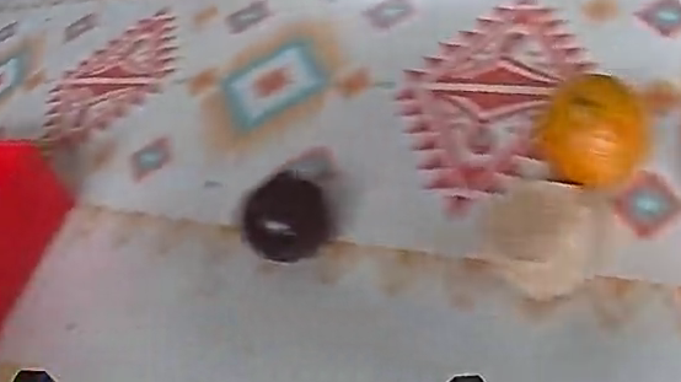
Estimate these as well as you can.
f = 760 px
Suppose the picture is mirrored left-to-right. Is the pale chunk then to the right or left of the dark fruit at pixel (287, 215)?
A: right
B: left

B: left

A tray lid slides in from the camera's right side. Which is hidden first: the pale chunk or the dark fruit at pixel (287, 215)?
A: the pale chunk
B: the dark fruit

A: the pale chunk

